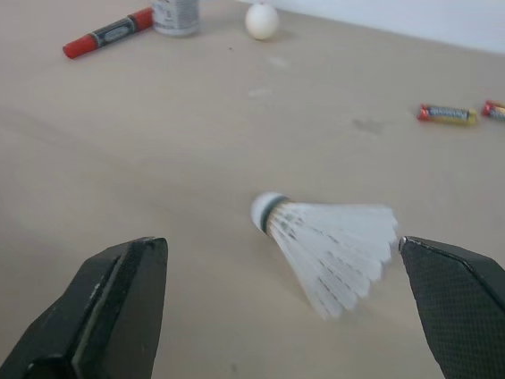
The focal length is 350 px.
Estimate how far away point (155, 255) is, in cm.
8.9
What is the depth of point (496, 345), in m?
0.064
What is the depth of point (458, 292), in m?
0.075
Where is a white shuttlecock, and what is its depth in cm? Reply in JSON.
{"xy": [334, 245], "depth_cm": 19.1}
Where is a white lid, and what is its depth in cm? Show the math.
Location: (265, 200)
Edges: (254, 223), (274, 192)
Apparent span = sqrt((274 - 254)**2 + (223 - 192)**2) = 37 px
Real span ~ 2.3 cm
Distance from the camera = focal length * real span / apparent span = 350 * 2.3 / 37 = 21.8 cm
